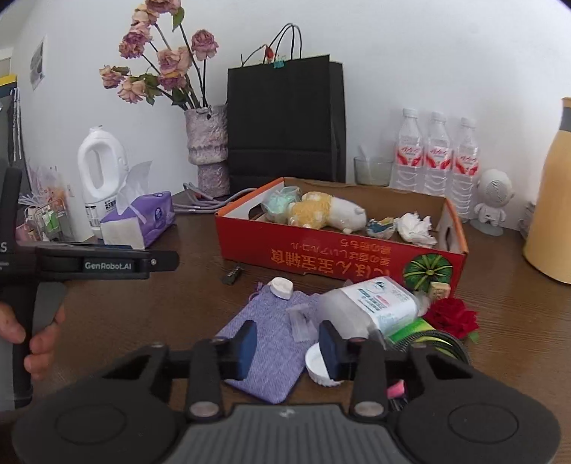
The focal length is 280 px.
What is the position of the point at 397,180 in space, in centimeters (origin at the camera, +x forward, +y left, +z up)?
(55.2, -23.4, 11.3)

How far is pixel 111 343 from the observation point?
0.252 meters

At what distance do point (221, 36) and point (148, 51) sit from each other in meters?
0.293

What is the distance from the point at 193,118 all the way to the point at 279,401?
0.636 m

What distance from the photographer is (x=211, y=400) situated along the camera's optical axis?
5.5cm

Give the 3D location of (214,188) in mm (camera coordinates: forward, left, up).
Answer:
(704, 183, 115)

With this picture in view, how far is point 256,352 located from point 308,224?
0.816ft

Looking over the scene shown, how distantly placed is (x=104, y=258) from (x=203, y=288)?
196 millimetres

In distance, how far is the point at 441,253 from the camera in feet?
0.884

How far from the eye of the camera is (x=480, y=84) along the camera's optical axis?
426 millimetres

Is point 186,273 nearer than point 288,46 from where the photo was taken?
Yes

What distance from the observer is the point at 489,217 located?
47.4cm

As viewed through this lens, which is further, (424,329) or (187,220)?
(187,220)

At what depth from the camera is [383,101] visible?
0.543 metres

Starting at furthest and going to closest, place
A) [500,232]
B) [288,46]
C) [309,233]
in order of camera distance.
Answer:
[288,46], [500,232], [309,233]

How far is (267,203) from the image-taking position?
480mm

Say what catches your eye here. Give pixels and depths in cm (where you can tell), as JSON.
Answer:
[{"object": "purple pouch", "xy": [272, 340], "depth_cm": 24.5}, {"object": "red flower", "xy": [453, 317], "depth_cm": 22.7}, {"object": "red cardboard box", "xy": [325, 254], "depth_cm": 33.3}, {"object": "white cap", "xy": [319, 368]}, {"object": "white plastic bottle", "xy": [370, 306], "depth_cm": 23.6}]

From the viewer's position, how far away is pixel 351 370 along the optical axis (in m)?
0.084
